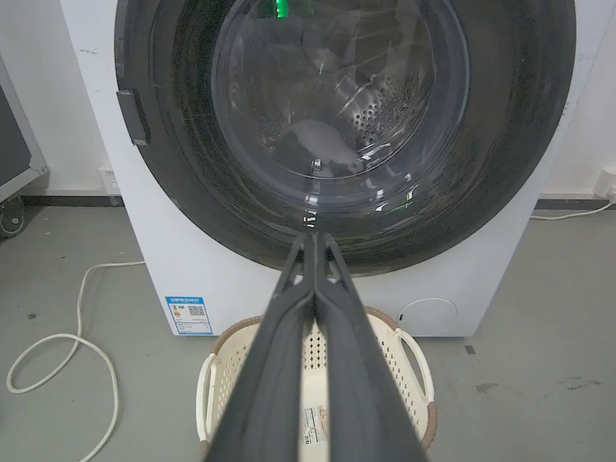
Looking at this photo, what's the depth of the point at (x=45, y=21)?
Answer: approximately 81.2 centimetres
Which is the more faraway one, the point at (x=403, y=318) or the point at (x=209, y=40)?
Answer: the point at (x=403, y=318)
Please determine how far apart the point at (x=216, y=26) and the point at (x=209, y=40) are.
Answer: approximately 1.7 centimetres
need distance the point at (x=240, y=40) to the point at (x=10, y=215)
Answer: approximately 107.1 centimetres
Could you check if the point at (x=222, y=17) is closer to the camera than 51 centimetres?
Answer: yep
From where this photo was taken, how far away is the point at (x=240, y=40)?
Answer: approximately 35.7 centimetres
